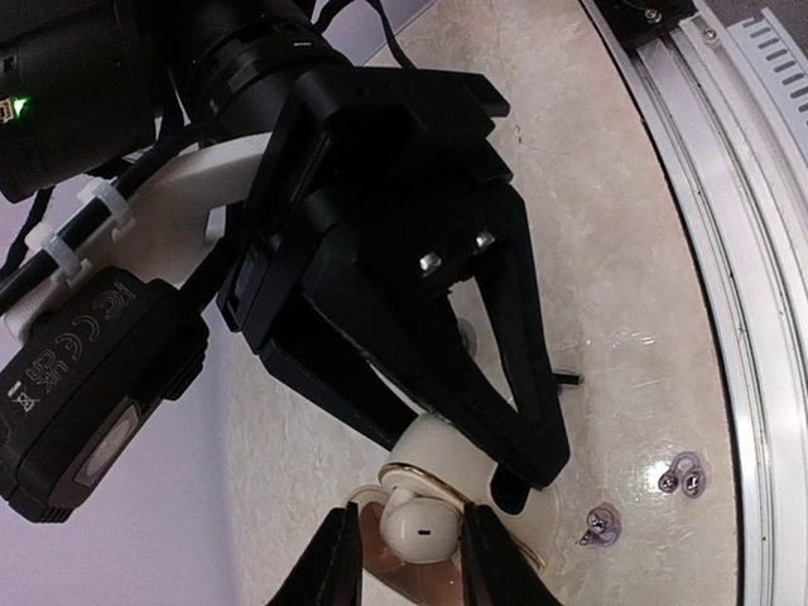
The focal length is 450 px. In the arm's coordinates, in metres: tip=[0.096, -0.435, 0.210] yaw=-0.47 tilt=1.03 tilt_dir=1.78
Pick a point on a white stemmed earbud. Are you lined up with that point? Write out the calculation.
White stemmed earbud: at (419, 524)
Spot straight below the gripper: (410, 524)
Gap right in the picture ≈ 0.004 m
Gap up in the picture ≈ 0.001 m
Picture right, in the arm's axes = (cos(yaw), sin(yaw)) = (cos(-0.47), sin(-0.47)) = (0.892, -0.453)
Picture up, in the arm's axes = (-sin(yaw), cos(yaw)) = (0.453, 0.892)
Move = gap right × picture right + gap up × picture up = 0.004 × (0.892, -0.453) + 0.001 × (0.453, 0.892) = (0.004, -0.001) m
New position = tip + move = (0.096, -0.435) + (0.004, -0.001) = (0.100, -0.436) m
Length of the move = √(0.004² + (-0.001)²) = 0.004 m
Lined up (within 0.02 m)? 0.004 < 0.02, so yes
